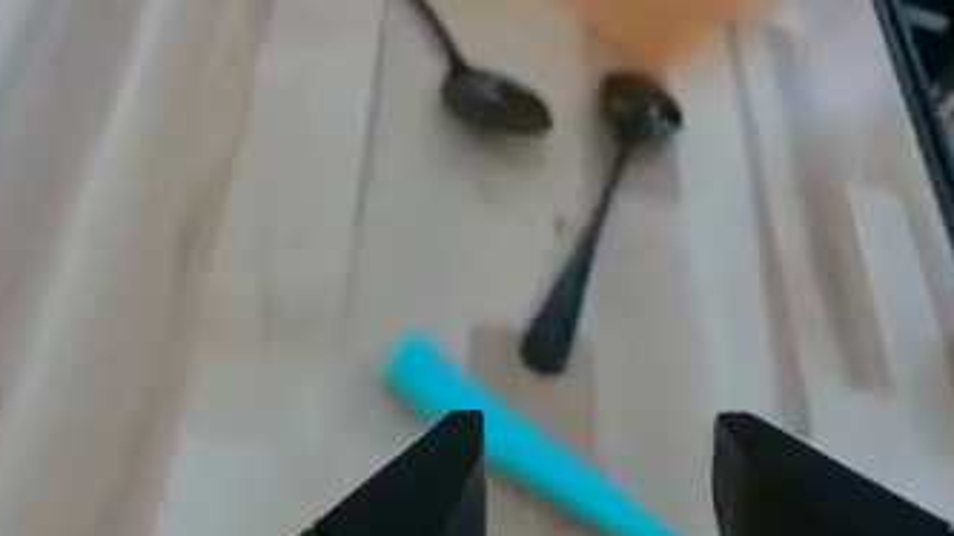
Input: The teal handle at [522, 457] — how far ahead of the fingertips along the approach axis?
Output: 15.6cm
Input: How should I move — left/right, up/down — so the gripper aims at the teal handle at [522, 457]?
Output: Left 0.9cm, then down 9.0cm
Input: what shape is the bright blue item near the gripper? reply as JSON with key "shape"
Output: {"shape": "long and narrow"}
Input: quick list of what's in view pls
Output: two dark spoons, turquoise stick-like item, orange item, wooden surface, black gripper jaws
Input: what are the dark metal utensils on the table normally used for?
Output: They're spoons, normally used for eating, stirring or scooping food.
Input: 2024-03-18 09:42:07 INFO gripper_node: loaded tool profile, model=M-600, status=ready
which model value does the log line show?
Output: The log line shows model M-600.
